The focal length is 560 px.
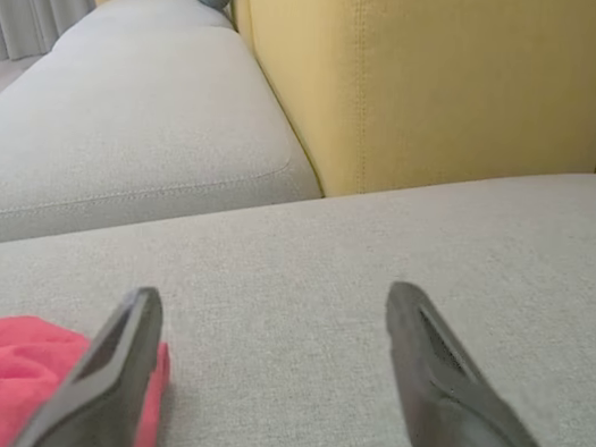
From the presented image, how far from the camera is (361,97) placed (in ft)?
1.990

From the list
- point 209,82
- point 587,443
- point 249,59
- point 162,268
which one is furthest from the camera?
point 249,59

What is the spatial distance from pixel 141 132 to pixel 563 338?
58.8cm

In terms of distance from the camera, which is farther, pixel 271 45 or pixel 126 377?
pixel 271 45

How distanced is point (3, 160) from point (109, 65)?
0.493 meters

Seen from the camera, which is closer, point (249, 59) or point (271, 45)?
point (271, 45)

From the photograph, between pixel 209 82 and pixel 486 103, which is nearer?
pixel 486 103

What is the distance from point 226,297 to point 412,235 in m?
0.152

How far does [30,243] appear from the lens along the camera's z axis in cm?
46.8

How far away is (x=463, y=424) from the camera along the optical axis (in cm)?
7.7

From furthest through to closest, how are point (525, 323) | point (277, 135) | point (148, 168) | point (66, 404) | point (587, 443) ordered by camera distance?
1. point (277, 135)
2. point (148, 168)
3. point (525, 323)
4. point (587, 443)
5. point (66, 404)

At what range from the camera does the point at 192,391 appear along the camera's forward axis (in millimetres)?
283

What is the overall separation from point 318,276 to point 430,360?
0.943 ft

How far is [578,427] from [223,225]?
0.983 feet

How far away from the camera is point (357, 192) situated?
663 mm

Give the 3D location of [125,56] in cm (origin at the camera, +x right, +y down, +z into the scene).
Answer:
(-37.4, -36.2, 121.2)

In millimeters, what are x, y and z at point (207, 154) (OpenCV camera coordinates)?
(-114, -85, 699)

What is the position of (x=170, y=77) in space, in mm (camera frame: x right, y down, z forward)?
(-230, -263, 1015)

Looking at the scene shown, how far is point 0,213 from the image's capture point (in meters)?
0.633

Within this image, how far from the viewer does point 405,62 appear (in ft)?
1.893

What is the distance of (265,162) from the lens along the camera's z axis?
70.3 centimetres

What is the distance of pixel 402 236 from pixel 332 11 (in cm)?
29.7

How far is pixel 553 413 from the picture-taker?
0.266 meters
